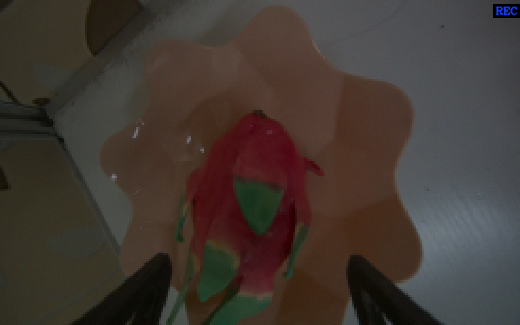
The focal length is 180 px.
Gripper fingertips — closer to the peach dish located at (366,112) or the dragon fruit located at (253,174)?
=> For the peach dish located at (366,112) versus the dragon fruit located at (253,174), the item nearer the tool tip is the dragon fruit.
